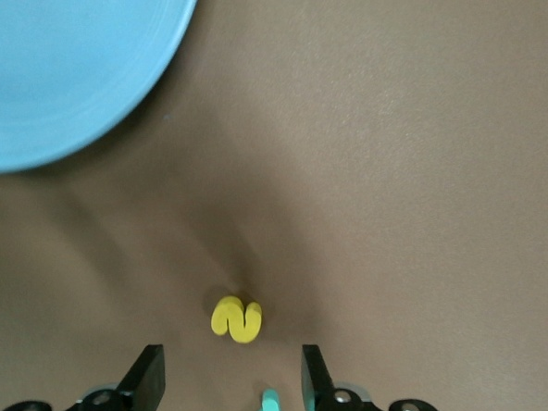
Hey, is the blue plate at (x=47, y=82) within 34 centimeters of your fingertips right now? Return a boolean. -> True
